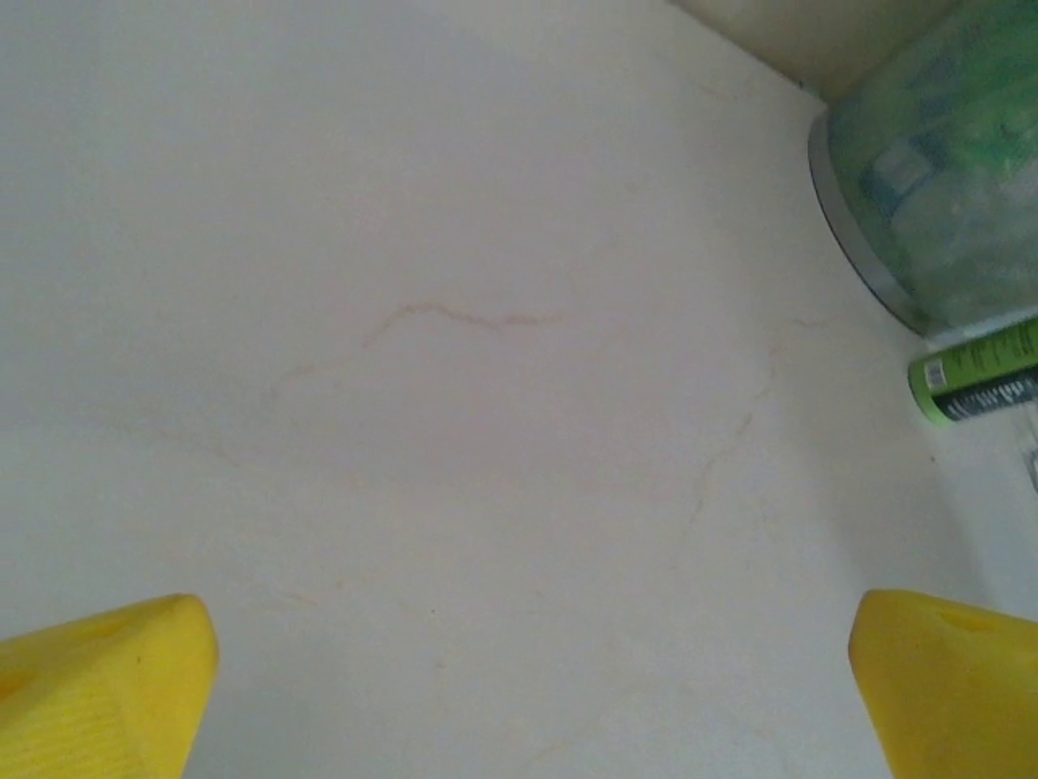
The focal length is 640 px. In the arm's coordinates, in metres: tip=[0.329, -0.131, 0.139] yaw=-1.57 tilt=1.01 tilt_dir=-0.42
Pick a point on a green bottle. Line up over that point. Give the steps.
Green bottle: at (985, 374)
Where the gripper would land: (308, 655)
Gap right in the image ≈ 0.380 m
Gap up in the image ≈ 0.165 m
Image right, in the arm's axes = (cos(yaw), sin(yaw)) = (cos(-1.57), sin(-1.57)) = (0.001, -1.000)
Image up, in the arm's axes = (-sin(yaw), cos(yaw)) = (1.000, 0.001)
Move = gap right × image right + gap up × image up = 0.380 × (0.001, -1.000) + 0.165 × (1.000, 0.001) = (0.165, -0.380) m
New position = tip + move = (0.329, -0.131) + (0.165, -0.380) = (0.494, -0.511) m
Length of the move = √(0.165² + (-0.380)²) = 0.414 m
Lined up before moving (within 0.02 m)? 0.414 ≥ 0.02, so no
